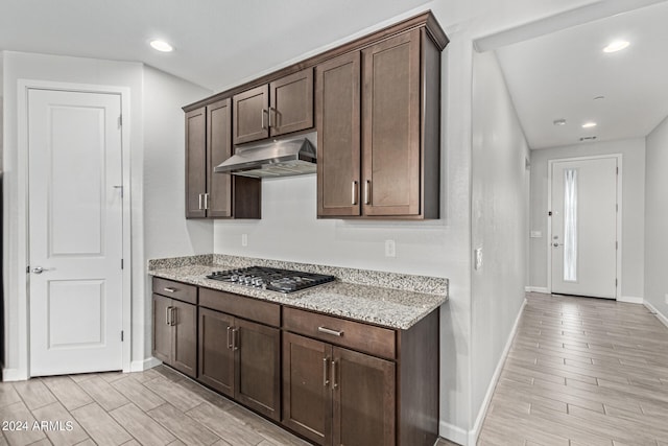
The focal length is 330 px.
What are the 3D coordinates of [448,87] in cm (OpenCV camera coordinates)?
(71, -85, 205)

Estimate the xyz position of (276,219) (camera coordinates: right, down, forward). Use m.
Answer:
(-0.54, -0.03, 3.06)

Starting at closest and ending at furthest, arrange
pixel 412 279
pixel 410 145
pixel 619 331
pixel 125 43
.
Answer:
pixel 410 145
pixel 412 279
pixel 125 43
pixel 619 331

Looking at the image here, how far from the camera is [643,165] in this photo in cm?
533

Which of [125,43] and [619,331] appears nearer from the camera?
[125,43]

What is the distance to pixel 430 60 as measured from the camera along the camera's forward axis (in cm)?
192

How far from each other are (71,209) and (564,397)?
4318mm

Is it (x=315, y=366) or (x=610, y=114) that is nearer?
(x=315, y=366)

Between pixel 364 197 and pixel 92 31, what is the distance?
238cm

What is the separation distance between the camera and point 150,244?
10.0 ft

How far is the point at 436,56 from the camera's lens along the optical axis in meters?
2.02

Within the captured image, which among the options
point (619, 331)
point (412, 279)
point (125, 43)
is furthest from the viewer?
point (619, 331)

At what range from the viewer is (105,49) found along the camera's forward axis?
2707 millimetres

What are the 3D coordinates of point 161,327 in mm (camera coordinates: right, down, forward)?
(-1542, 932, 2938)

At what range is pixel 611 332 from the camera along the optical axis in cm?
403

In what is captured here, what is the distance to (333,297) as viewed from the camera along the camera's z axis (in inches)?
80.4

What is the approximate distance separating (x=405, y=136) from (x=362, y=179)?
364mm

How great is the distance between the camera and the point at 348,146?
211cm

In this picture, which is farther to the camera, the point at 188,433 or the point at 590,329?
the point at 590,329

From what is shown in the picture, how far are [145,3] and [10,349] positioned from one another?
9.63ft

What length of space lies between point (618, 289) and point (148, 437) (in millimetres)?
6938

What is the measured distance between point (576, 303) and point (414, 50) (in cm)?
555

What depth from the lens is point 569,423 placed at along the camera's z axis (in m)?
2.24
